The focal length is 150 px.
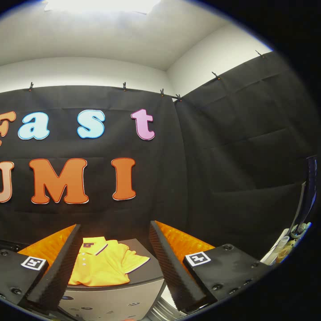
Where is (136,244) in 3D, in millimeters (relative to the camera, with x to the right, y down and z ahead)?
(-71, 401, 513)

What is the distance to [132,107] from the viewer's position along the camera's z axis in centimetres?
113.8

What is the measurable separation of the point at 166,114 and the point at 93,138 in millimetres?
725

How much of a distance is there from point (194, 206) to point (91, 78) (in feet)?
6.494

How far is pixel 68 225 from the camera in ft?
2.307

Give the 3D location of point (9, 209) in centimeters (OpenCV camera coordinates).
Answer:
(-92.4, 36.8, 49.8)

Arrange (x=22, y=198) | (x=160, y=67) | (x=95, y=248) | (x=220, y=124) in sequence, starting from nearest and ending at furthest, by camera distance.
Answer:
(x=95, y=248) → (x=22, y=198) → (x=220, y=124) → (x=160, y=67)

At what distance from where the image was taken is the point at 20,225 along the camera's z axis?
51.8 cm

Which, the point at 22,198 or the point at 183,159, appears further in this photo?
the point at 183,159

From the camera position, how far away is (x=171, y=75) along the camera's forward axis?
208.8 centimetres

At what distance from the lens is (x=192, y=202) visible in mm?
1185

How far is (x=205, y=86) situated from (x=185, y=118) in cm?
41.5

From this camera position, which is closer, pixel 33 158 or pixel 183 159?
pixel 33 158

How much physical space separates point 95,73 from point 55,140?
1393 mm

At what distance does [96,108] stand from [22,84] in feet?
4.009

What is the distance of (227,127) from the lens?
1003mm

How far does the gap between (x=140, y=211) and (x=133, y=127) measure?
2.371 ft

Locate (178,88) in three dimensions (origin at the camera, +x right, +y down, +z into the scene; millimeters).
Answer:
(360, -1252, 2013)

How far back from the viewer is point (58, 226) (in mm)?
668

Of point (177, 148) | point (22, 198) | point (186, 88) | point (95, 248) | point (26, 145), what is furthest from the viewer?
point (186, 88)

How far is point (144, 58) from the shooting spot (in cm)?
186.0

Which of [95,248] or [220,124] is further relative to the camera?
[220,124]

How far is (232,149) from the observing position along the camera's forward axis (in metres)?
0.974
